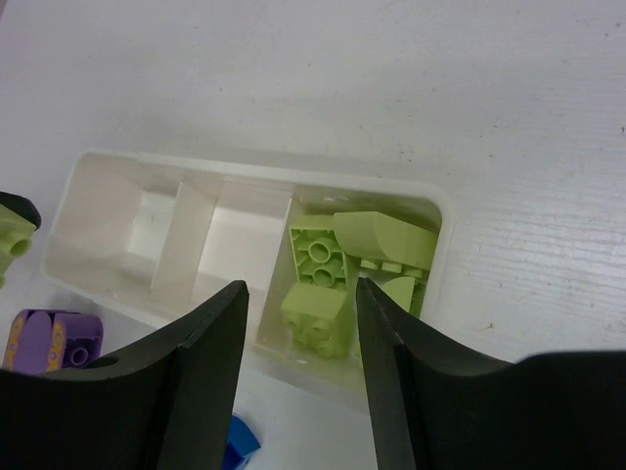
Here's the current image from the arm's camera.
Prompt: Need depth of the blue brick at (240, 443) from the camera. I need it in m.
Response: 0.230

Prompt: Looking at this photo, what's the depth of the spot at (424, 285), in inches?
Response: 7.3

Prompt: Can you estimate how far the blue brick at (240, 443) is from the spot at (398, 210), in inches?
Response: 6.6

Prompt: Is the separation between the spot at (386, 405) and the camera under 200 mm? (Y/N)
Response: Y

